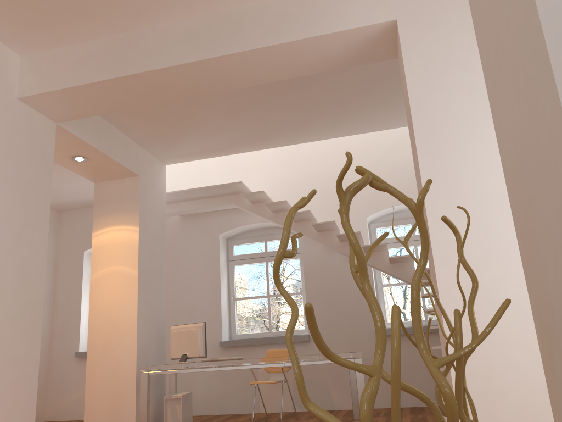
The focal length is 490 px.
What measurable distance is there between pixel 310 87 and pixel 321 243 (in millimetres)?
2311

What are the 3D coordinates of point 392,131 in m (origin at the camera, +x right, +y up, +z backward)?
(1.69, 1.20, -7.39)

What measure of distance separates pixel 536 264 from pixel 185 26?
11.9 feet

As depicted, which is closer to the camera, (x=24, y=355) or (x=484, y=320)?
(x=484, y=320)

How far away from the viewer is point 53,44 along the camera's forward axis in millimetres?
4091

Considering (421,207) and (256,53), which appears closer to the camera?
(421,207)

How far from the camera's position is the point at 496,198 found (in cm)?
296

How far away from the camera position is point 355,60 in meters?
3.89

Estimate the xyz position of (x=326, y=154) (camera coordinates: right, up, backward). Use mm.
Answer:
(711, 873, -7550)

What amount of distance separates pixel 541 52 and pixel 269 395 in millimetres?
6805

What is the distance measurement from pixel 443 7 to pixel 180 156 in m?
4.07

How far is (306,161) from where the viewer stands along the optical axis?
7.60 meters

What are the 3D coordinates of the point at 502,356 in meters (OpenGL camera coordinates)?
(1.24, -0.81, -2.73)

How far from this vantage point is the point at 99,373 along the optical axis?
5.47 metres

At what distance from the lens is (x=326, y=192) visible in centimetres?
740

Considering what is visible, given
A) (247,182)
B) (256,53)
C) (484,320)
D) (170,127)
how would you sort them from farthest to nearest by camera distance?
(247,182), (170,127), (256,53), (484,320)

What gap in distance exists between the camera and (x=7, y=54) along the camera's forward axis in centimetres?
407

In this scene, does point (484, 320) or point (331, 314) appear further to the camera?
point (331, 314)

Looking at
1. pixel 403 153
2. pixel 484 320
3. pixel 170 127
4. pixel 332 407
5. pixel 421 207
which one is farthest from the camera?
pixel 403 153

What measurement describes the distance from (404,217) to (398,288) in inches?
77.3

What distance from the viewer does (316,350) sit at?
6834mm

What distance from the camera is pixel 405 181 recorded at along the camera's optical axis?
7143 mm

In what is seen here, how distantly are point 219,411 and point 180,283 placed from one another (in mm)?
1966
